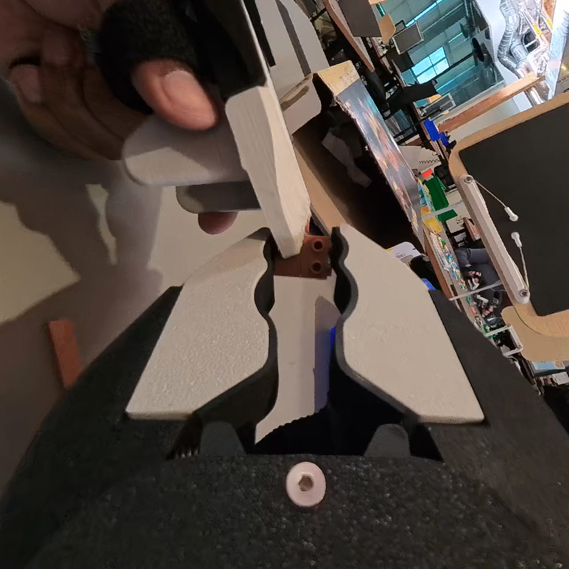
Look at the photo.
Query: how far away is the dark brown brick at (310, 259) from the camera in this shot
[meters] A rough figure will do.
Result: It's roughly 0.12 m from the lens.
Query: how far away is point (37, 41) from the camera in this shot
[meters] A rough figure will do.
Result: Its depth is about 0.13 m.
Query: Not the pixel distance, the real one: how far is the dark brown brick at (310, 259) from point (352, 454) (meters)? A rough figure will do.
Result: It's about 0.18 m.
Query: Tell me how far into the scene point (436, 150) sits, measured from the camera. [meters] A rough figure will do.
Result: It's roughly 4.22 m from the lens.
